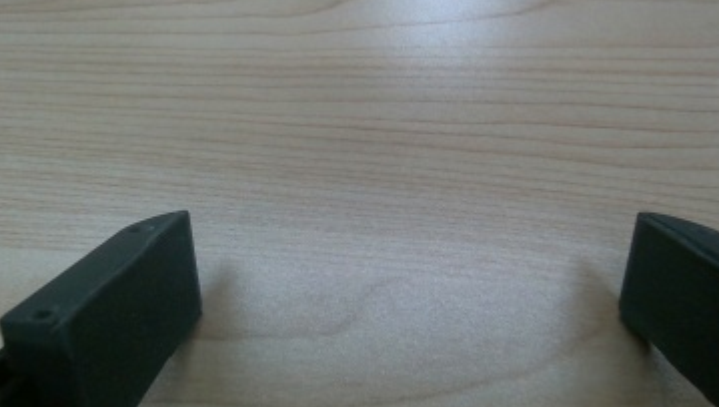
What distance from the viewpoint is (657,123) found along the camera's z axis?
11.6 centimetres

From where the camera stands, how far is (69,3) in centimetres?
14.3

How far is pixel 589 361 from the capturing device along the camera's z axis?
9.0cm

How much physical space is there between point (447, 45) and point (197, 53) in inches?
2.98

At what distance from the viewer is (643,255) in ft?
0.250

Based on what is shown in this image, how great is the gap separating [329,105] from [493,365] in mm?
78

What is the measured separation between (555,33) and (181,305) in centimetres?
12.8

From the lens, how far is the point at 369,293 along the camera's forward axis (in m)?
0.098

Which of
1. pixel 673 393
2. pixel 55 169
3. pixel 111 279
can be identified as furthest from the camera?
pixel 55 169

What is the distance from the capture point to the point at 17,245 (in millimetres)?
106

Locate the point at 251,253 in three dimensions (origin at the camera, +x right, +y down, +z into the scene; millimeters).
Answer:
(-25, 12, 103)

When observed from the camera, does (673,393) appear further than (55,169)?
No

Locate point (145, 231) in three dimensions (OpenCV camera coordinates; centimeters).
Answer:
(-3.6, 0.5, 7.4)

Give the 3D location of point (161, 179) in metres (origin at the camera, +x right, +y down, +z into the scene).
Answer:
(-0.051, -0.006, 0.112)

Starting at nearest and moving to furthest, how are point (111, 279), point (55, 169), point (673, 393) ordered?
1. point (111, 279)
2. point (673, 393)
3. point (55, 169)

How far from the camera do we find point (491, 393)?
0.287ft

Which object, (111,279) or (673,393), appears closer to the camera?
(111,279)

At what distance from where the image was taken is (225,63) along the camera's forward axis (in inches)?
5.10

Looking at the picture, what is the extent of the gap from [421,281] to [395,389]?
2.3cm

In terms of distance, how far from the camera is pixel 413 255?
0.101 meters

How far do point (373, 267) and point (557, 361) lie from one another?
0.044m

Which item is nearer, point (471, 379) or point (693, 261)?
point (693, 261)

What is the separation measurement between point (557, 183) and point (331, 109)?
0.206 feet
